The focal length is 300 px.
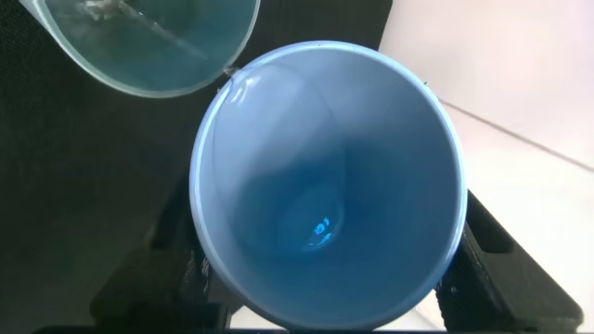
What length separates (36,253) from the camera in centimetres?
21.5

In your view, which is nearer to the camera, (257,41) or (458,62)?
(257,41)

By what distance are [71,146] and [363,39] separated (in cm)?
32.9

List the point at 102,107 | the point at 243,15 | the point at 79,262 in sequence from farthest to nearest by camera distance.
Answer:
the point at 79,262 > the point at 102,107 > the point at 243,15

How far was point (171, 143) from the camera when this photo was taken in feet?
0.817

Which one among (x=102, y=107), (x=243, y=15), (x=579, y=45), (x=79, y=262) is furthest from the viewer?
(x=579, y=45)

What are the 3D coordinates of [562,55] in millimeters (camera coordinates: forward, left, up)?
(352, -316, 136)

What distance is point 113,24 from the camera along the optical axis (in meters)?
0.149

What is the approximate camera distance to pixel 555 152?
38.9cm

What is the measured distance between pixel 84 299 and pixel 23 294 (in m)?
0.055

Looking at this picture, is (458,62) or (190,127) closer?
(190,127)

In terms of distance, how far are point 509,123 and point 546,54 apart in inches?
3.52

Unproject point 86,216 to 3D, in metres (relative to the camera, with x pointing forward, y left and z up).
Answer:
(0.229, 0.159, -0.035)

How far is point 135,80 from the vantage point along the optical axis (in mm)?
110

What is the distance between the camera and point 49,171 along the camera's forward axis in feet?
0.626

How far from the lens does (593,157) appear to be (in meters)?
0.374

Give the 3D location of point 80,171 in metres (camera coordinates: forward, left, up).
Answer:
(0.206, 0.148, -0.001)

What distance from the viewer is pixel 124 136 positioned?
8.51 inches

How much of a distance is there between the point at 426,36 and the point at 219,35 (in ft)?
1.238

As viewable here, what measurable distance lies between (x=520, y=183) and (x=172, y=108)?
46.1cm

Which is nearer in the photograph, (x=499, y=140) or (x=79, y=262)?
(x=79, y=262)

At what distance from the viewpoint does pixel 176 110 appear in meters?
0.236

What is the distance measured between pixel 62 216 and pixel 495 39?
49.0 centimetres
